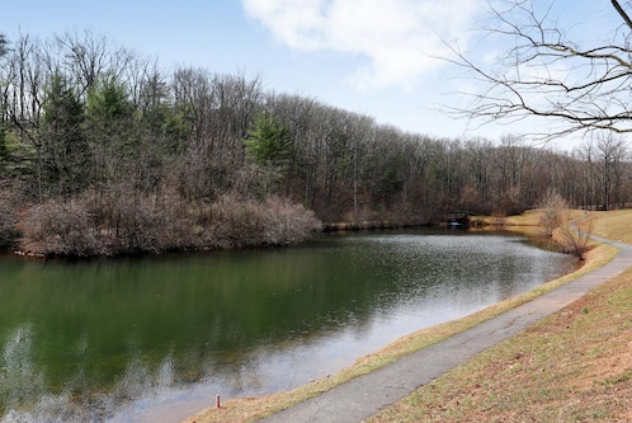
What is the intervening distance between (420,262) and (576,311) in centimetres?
2034

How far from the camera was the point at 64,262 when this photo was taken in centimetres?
3068

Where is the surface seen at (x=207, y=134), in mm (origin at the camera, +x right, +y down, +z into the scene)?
(-13458, -9582, 61144)

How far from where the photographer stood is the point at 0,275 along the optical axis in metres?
25.6

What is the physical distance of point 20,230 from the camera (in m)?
33.5

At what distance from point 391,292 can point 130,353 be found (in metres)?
12.9

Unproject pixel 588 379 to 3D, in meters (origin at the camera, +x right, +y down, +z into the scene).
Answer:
(3.87, 2.39, 7.21)

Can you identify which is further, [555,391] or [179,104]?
[179,104]

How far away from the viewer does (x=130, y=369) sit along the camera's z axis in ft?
41.8

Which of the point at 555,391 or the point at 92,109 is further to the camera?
the point at 92,109

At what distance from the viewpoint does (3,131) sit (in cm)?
4038

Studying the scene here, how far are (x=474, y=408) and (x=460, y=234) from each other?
2210 inches

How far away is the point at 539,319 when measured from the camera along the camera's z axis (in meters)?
13.9

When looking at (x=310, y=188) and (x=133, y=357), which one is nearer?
(x=133, y=357)

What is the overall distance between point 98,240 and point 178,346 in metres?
21.4

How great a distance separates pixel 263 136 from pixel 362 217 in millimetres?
18184

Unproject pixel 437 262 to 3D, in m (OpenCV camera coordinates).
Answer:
(8.26, 3.47, 34.26)

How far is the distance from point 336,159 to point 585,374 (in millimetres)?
68931

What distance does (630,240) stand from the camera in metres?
36.0

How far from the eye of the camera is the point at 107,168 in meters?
38.0

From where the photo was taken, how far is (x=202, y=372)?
12.7 meters

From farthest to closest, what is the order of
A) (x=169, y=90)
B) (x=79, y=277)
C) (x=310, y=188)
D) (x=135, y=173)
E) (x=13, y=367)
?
(x=310, y=188) → (x=169, y=90) → (x=135, y=173) → (x=79, y=277) → (x=13, y=367)

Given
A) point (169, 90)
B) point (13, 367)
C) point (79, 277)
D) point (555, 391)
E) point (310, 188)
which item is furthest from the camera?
point (310, 188)
